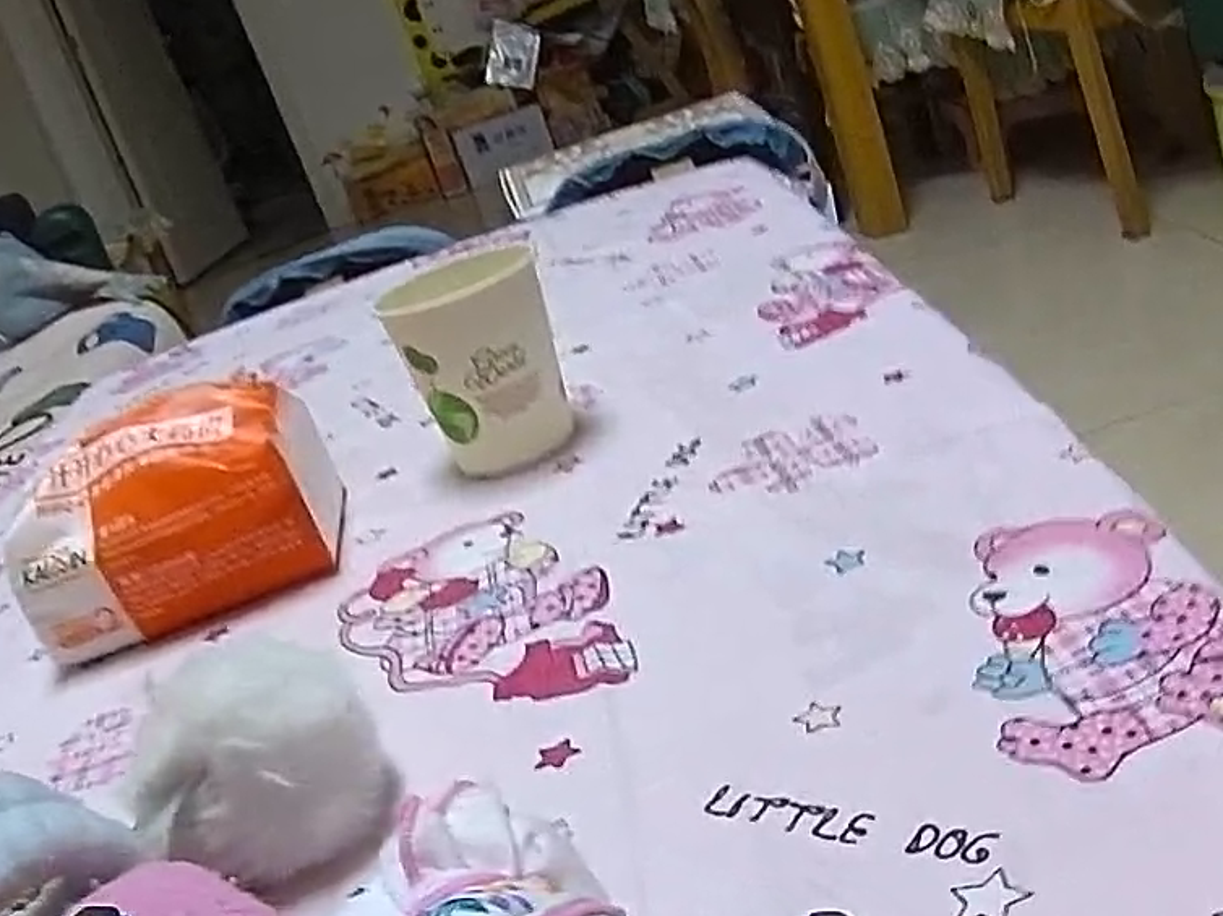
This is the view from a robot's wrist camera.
2.4 cm wide hole, the paper cup pass or not -> no
distance camera the orange tissue pack
Report lengths in cm. -> about 41.2 cm
Compute the norm of the vector from the paper cup at (467, 325) to the orange tissue pack at (188, 506). Report lengths in cm. -> about 11.8 cm
